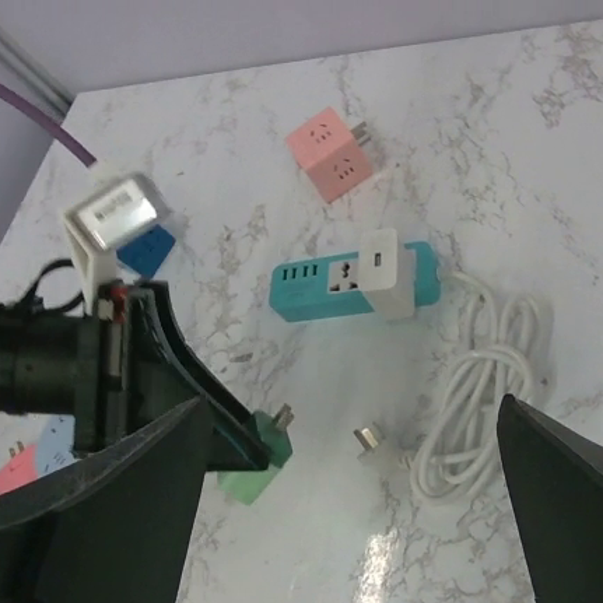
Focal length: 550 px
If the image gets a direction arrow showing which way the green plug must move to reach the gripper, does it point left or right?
right
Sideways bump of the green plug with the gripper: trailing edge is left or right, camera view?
right
